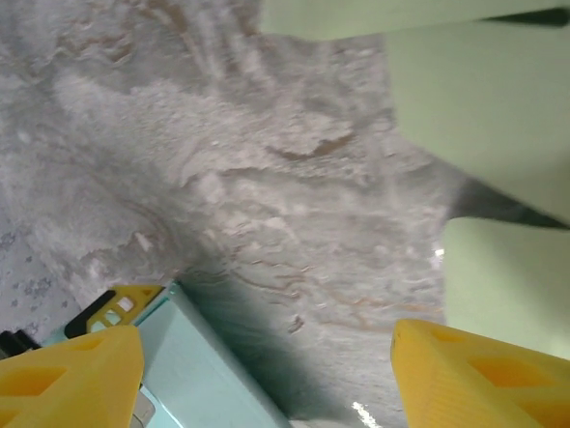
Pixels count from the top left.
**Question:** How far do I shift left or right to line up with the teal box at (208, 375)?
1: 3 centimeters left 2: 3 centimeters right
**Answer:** 1: 3 centimeters left

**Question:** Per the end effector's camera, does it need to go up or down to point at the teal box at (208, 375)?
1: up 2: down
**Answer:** 2: down

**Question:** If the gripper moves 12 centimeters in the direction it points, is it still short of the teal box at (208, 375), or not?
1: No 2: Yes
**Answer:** 1: No

